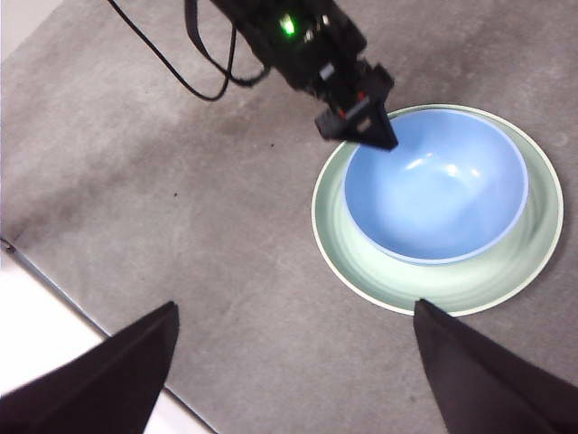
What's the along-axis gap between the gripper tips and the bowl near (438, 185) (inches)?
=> Something like 10.1 in.
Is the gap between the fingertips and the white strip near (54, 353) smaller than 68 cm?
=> Yes
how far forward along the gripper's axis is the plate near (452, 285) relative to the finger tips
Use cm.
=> About 18.4 cm, forward only.
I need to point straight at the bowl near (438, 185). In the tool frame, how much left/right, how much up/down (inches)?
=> To center the bowl near (438, 185) on the tool axis, the gripper moves 5.1 in to the right and 1.5 in down.
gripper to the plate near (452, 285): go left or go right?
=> The plate near (452, 285)? right.
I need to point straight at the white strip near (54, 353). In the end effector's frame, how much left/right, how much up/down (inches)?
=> Move 9.5 in to the left and 8.1 in down.
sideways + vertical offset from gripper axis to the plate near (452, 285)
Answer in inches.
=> The in-plane displacement from the gripper axis to the plate near (452, 285) amounts to 5.0 in to the right and 3.9 in down.
